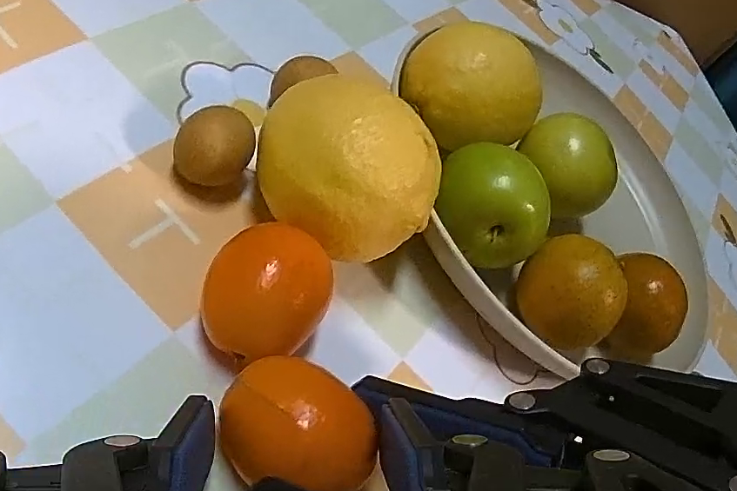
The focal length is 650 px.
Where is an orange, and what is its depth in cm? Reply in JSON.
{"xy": [266, 288], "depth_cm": 17.5}
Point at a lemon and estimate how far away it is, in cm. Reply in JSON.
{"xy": [349, 163], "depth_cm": 18.3}
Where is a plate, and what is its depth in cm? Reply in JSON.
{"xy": [644, 215], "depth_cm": 32.0}
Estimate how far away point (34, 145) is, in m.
0.20
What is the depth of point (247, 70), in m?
0.26
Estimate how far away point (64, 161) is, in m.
0.20
